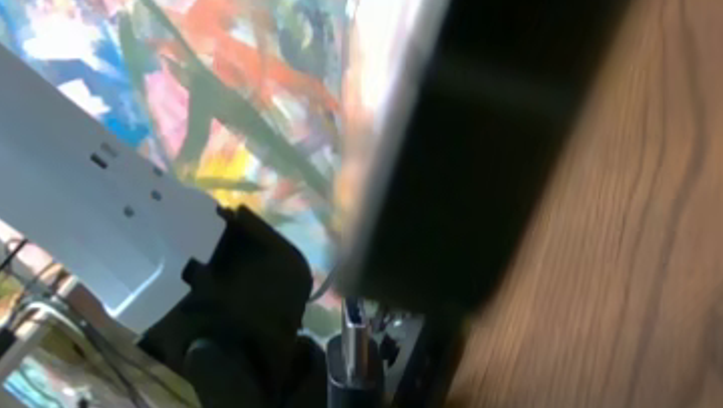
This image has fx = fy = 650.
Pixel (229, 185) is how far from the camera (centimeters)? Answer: about 121.3cm
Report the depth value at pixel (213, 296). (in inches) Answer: about 12.2in
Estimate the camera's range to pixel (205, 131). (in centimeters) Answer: about 114.2cm
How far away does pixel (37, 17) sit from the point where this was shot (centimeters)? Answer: about 111.1cm
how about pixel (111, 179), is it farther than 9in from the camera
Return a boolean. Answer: true
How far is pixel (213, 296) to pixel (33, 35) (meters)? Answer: about 1.039m
